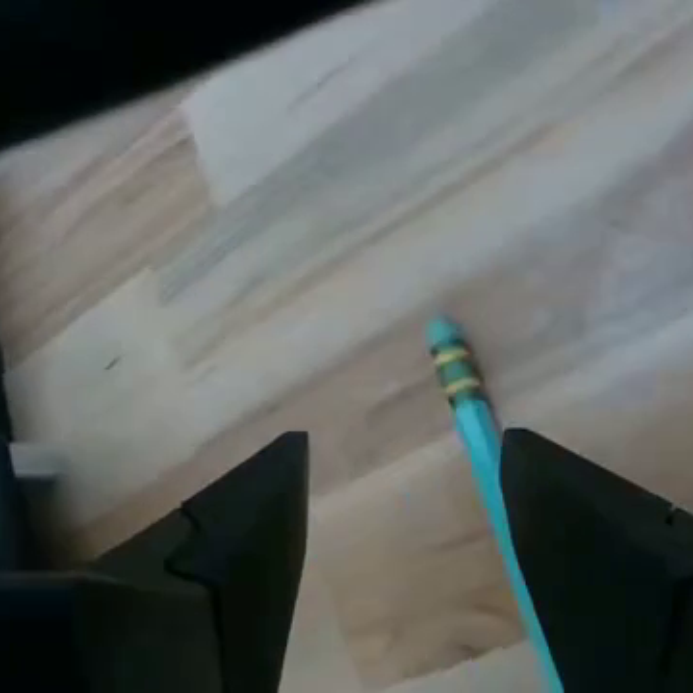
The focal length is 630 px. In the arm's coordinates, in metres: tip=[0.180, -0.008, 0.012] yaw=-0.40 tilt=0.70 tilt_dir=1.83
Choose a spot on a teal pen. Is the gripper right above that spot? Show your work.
Teal pen: pixel (474, 416)
Where the gripper would land: (464, 463)
Error right in the image ≈ 0.003 m
Error up in the image ≈ 0.010 m
Image right, in the arm's axes = (cos(yaw), sin(yaw)) = (cos(-0.40), sin(-0.40)) = (0.921, -0.389)
Image up, in the arm's axes = (-sin(yaw), cos(yaw)) = (0.389, 0.921)
Move = error right × image right + error up × image up = 0.003 × (0.921, -0.389) + 0.010 × (0.389, 0.921) = (0.007, 0.008) m
Target = tip + move = (0.180, -0.008) + (0.007, 0.008) = (0.187, 0.000) m
Length of the move = √(0.007² + 0.008²) = 0.011 m
Lined up (within 0.02 m)? 0.011 < 0.02, so yes
